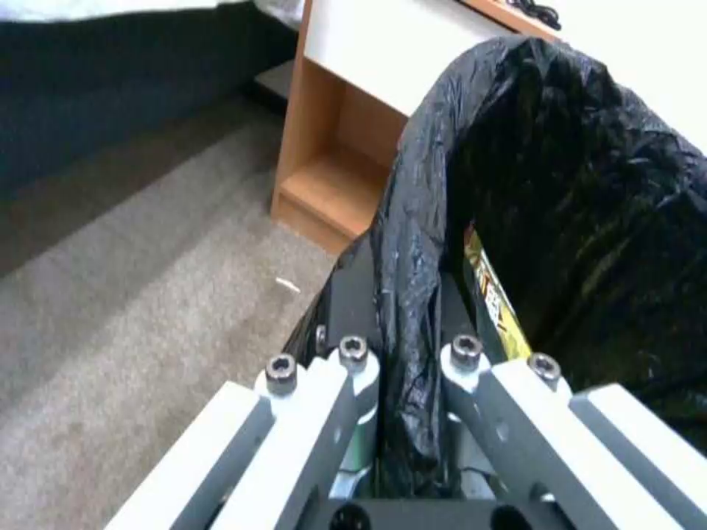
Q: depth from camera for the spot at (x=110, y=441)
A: 43.4 centimeters
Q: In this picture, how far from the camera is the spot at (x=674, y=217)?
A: 17.9 centimeters
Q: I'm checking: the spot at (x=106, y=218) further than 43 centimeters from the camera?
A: Yes
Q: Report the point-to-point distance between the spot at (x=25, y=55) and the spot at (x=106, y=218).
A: 35.2 centimeters
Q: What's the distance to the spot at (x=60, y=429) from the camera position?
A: 42.4 centimeters
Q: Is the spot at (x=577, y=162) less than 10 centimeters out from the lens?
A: No
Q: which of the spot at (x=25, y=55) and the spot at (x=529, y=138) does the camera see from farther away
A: The spot at (x=25, y=55)
